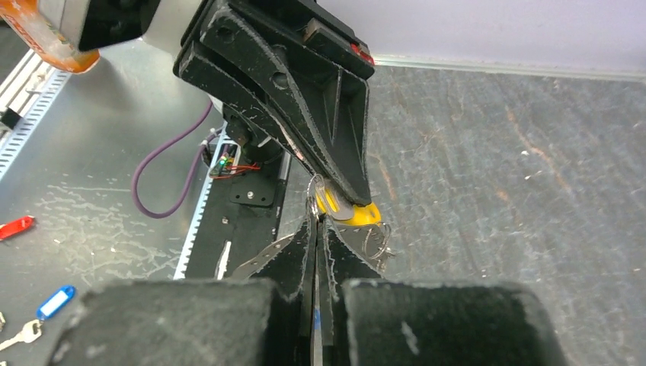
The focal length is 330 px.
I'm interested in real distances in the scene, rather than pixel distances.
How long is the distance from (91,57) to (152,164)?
0.29 meters

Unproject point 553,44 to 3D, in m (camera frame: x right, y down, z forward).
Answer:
(0.461, -0.277, 0.647)

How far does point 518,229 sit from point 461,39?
1.332 feet

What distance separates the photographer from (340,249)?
10.0 centimetres

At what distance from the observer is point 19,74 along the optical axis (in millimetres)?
642

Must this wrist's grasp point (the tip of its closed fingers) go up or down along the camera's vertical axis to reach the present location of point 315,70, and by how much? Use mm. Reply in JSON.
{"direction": "up", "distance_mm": 82}

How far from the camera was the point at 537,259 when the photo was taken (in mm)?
453

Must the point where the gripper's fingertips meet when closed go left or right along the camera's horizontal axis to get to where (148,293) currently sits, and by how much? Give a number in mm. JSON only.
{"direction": "left", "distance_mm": 16}

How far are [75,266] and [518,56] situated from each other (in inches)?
34.45

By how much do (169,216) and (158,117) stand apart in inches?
8.02

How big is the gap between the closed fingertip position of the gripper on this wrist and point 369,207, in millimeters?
51

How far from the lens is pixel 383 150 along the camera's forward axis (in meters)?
0.55

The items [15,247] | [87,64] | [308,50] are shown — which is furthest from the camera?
[87,64]

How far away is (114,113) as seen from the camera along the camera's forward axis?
595 mm

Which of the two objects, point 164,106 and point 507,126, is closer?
point 507,126

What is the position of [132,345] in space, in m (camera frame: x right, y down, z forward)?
(-0.017, 0.015, 0.030)

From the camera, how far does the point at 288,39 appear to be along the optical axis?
0.17 m

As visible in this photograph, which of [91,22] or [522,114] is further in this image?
[522,114]

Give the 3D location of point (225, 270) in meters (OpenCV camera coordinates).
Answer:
(-0.133, 0.119, 0.453)

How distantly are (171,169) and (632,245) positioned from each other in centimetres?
69.4

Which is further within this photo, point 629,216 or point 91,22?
point 629,216

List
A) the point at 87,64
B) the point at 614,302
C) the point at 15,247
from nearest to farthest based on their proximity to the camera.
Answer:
the point at 614,302 < the point at 15,247 < the point at 87,64

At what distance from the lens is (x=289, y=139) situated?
18.2 centimetres

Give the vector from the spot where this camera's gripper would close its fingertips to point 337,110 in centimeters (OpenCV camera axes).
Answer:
(1.1, -5.9, 3.9)

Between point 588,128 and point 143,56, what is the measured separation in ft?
2.76

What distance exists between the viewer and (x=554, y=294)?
16.96 inches

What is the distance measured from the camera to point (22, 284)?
449 mm
